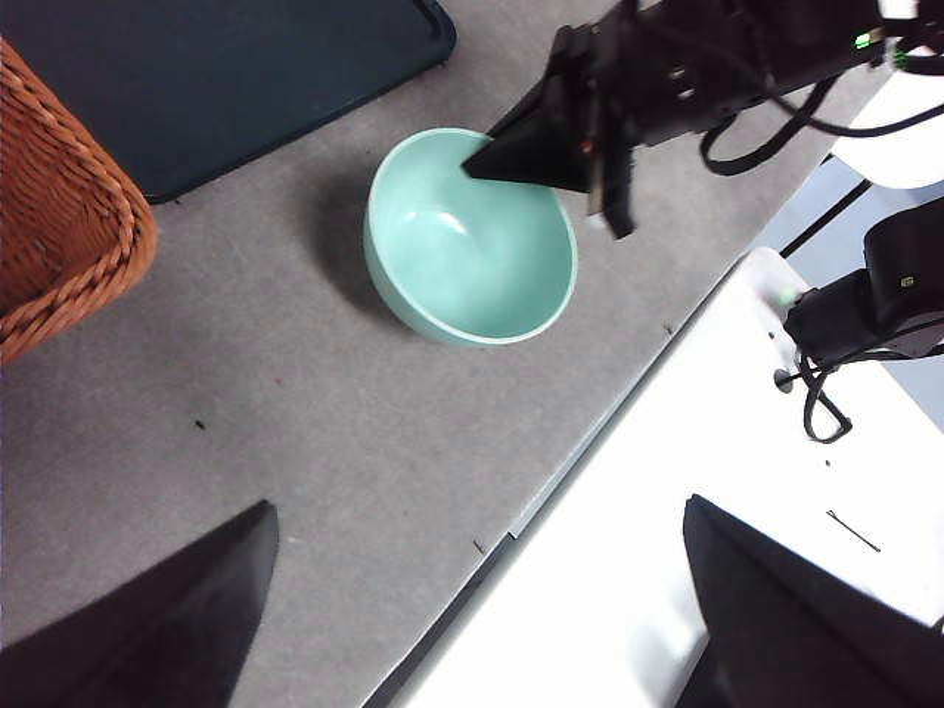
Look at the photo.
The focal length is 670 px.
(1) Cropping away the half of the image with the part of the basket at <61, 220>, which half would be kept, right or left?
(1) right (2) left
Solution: (1)
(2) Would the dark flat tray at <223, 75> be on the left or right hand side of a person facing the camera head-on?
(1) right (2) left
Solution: (1)
